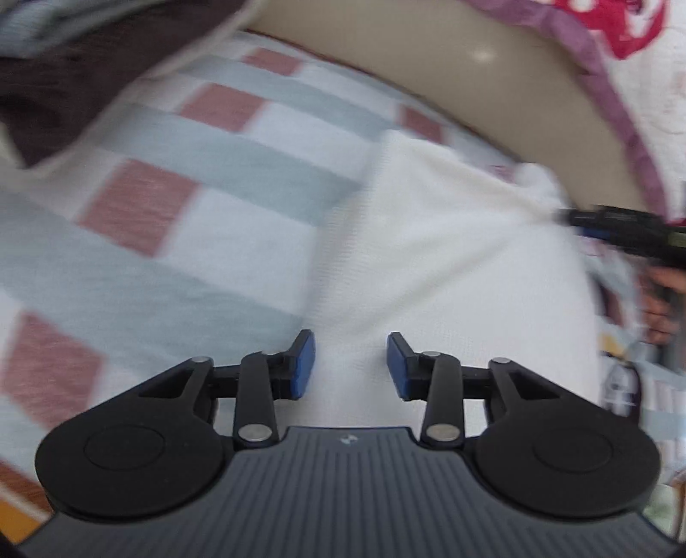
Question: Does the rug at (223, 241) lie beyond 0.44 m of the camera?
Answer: no

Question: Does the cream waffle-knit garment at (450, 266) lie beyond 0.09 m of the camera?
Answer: yes

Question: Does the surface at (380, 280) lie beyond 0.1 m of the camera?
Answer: yes

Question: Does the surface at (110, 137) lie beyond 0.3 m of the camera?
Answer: no

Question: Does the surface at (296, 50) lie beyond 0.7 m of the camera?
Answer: no

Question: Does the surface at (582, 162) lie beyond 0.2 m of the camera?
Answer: yes

